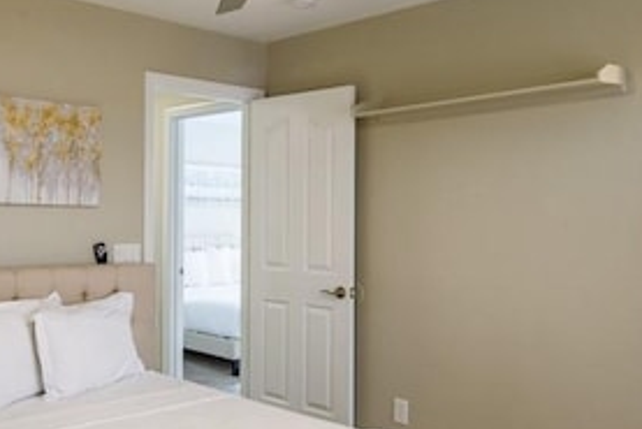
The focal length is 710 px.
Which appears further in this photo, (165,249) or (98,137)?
(165,249)

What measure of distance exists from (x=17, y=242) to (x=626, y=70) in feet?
9.35

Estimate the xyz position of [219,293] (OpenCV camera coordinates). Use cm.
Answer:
(-101, 76, 672)

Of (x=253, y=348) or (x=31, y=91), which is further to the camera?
(x=253, y=348)

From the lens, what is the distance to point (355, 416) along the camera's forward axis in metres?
4.12

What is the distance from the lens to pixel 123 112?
375 cm

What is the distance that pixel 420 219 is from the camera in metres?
3.89

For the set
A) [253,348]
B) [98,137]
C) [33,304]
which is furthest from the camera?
[253,348]

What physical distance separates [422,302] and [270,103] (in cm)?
151

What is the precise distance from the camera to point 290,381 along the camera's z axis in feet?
13.9

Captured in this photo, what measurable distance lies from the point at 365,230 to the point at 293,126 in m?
0.76

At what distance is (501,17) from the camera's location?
3.63 metres

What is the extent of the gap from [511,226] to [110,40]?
2264 millimetres

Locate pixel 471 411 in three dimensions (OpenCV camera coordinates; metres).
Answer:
(0.73, 1.00, 3.70)

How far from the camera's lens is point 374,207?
13.4 feet

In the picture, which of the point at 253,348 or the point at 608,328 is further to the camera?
the point at 253,348

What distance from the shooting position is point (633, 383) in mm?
3224

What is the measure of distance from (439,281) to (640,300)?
95 centimetres

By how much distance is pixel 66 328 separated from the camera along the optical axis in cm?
289

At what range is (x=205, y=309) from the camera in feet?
20.9

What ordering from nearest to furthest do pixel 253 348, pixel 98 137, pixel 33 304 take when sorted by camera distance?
pixel 33 304 → pixel 98 137 → pixel 253 348

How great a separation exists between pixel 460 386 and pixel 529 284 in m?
0.65

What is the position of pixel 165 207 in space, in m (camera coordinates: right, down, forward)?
(-1.12, -0.05, 4.93)
